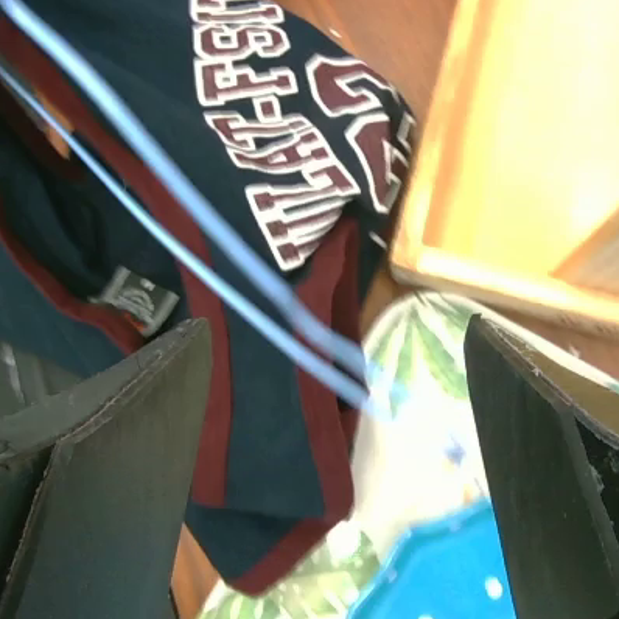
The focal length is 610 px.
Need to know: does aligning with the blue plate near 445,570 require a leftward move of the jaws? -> Nope
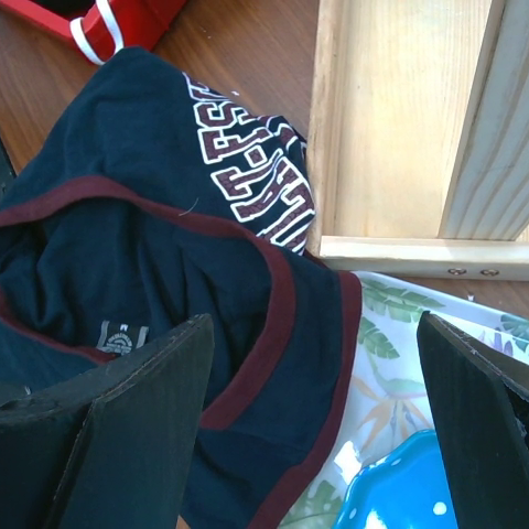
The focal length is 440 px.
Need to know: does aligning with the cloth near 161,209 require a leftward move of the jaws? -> Yep
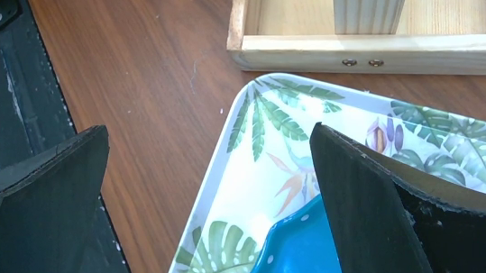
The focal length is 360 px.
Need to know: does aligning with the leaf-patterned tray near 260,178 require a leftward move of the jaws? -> Nope
